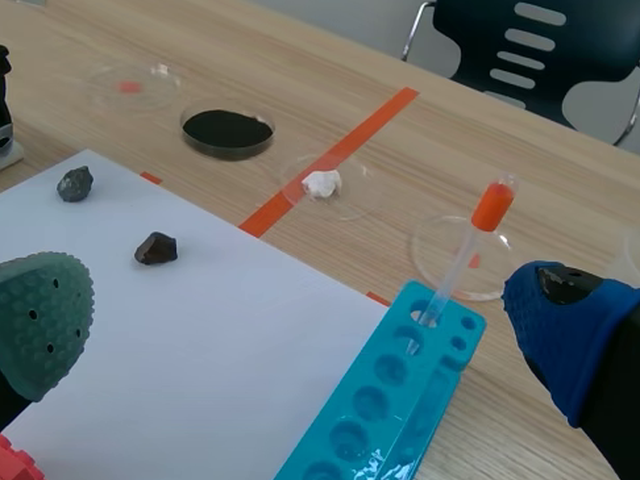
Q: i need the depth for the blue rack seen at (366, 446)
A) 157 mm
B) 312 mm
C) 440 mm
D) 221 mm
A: D)
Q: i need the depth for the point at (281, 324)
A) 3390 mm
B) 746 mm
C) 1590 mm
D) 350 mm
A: D)
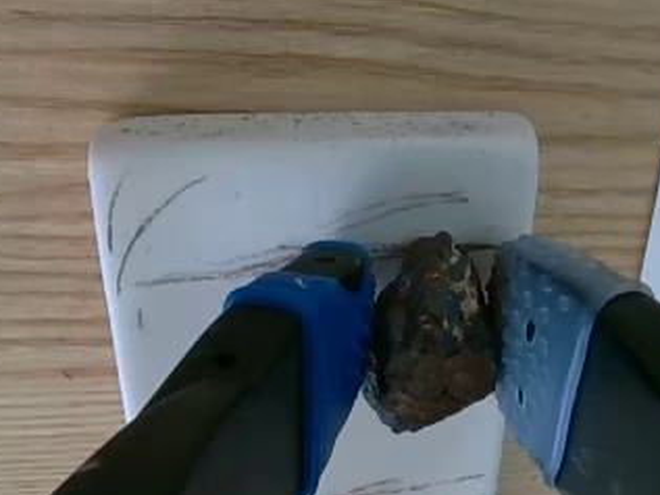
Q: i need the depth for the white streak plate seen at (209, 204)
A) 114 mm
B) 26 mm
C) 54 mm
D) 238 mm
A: A)
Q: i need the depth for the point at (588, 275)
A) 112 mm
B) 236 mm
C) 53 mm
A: A)
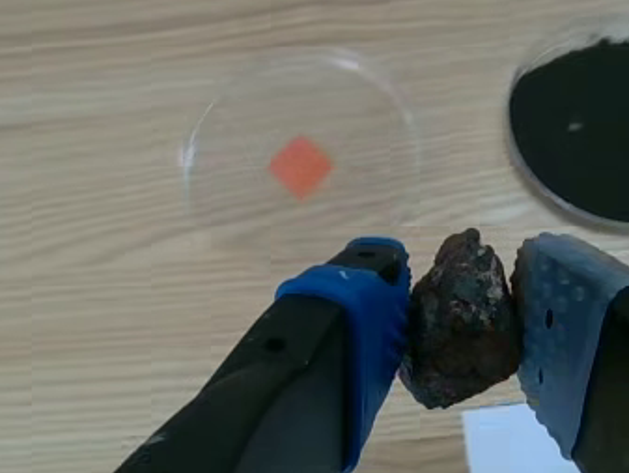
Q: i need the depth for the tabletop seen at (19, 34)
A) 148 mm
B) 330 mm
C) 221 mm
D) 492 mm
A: B)
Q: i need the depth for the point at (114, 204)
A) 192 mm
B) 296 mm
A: B)
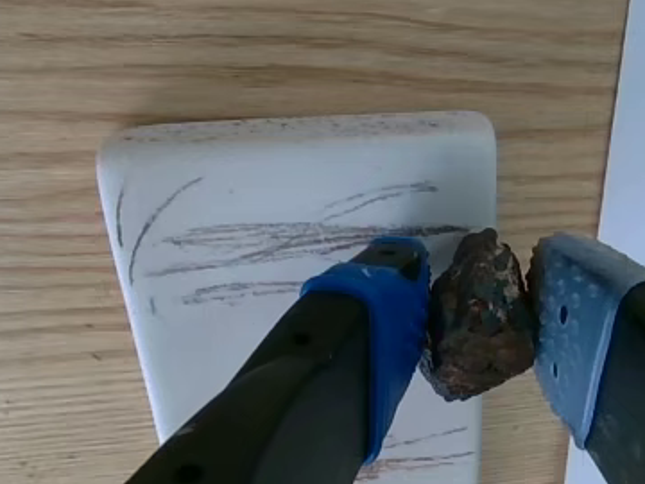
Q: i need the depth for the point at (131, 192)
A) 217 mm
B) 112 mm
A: B)
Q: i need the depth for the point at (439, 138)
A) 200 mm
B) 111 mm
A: B)
